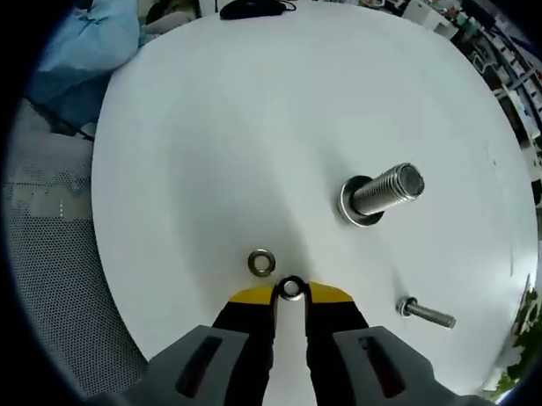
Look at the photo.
what is distance between the surface at (204, 115) and the surface at (388, 102)
I need it in centimeters. Answer in JSON.
Answer:
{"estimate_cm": 19.1}
How much more distant from the viewpoint is the surface at (204, 115) than the surface at (248, 267), in centimeters? Answer in JSON.
Answer:
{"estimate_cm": 2.4}
Where along the depth axis is the surface at (197, 156), counting from the camera, in centimeters? Answer in JSON.
Answer:
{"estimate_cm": 14.1}
What's the length of the vector from the surface at (432, 173) to the surface at (248, 267), in centimeters? Answer in JSON.
Answer:
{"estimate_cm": 19.7}
Find the depth of the surface at (432, 173). I need it in centimeters. Answer in JSON.
Answer:
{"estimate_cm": 13.5}
distance camera the surface at (268, 278)
I need it in centimeters. Answer in JSON.
Answer:
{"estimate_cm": 12.3}
Distance of the surface at (300, 90) from the lens, in centimeters? Answer in JSON.
Answer:
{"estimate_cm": 15.3}
